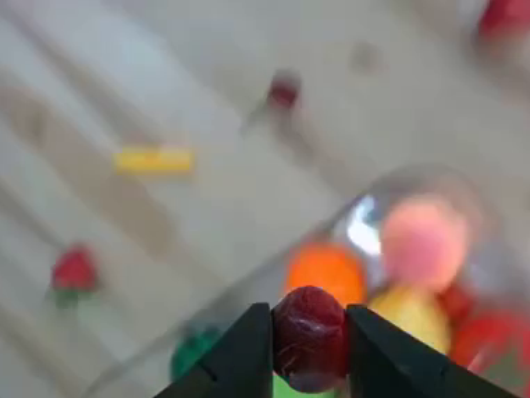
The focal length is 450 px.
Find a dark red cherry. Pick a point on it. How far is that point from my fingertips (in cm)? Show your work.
Where the fingertips would meet: at (320, 323), depth: about 10.9 cm
Dark red cherry: at (309, 336), depth: about 10.0 cm
Forward = object depth - fingertip depth = 10.0 - 10.9 = -0.9 cm
Right of the fingertips: about -0.3 cm
Down from the fingertips: about 0.1 cm
Total distance = sqrt(forward^2 + right^2 + down^2) = sqrt((-0.9)^2 + (-0.3)^2 + 0.1^2) = 1.0 cm
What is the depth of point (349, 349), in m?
0.10
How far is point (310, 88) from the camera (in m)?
0.30
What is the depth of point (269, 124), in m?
0.32
